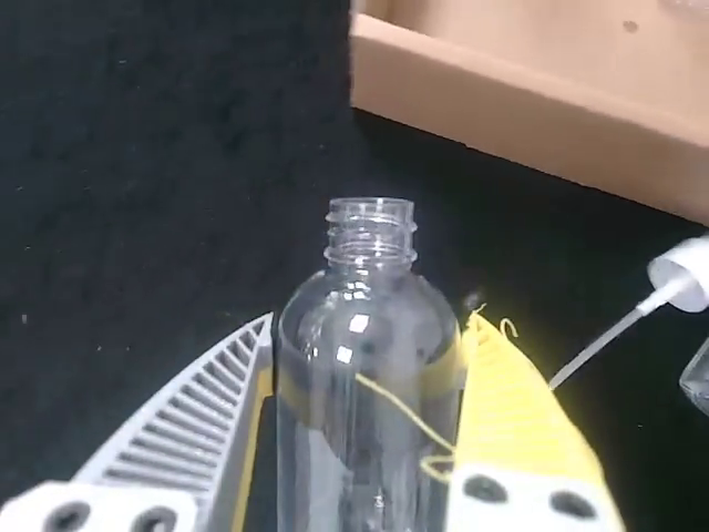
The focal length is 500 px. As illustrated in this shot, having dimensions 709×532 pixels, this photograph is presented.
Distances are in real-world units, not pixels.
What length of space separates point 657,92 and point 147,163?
21.5cm

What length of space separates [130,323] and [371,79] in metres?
0.132

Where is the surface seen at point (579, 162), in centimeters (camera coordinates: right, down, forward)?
(8.9, -3.6, 18.9)

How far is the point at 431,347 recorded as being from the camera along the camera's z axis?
0.109m

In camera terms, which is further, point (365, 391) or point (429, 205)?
point (429, 205)

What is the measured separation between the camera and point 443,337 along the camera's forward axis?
0.112 m

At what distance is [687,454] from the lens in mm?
186

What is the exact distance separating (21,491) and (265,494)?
0.093m

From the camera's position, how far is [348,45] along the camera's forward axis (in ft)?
0.719

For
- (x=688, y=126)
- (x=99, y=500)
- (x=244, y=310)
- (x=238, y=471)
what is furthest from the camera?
(x=244, y=310)

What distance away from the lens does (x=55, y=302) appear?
0.662ft

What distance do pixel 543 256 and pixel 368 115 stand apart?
0.300 feet

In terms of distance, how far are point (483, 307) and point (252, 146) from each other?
11.5 centimetres

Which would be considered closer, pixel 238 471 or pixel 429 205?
pixel 238 471

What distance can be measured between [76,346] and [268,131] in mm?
115

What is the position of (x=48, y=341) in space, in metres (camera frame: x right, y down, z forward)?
(-0.115, 0.033, 0.199)

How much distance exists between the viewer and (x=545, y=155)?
0.193 m

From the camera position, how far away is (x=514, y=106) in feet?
0.551

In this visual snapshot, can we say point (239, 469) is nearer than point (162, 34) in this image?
Yes

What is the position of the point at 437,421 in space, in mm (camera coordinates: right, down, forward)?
(20, 35, 108)

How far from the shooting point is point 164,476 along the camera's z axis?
0.082 m

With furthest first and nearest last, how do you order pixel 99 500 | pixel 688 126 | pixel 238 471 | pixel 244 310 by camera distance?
pixel 244 310 → pixel 688 126 → pixel 238 471 → pixel 99 500

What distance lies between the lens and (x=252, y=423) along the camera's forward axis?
0.104m
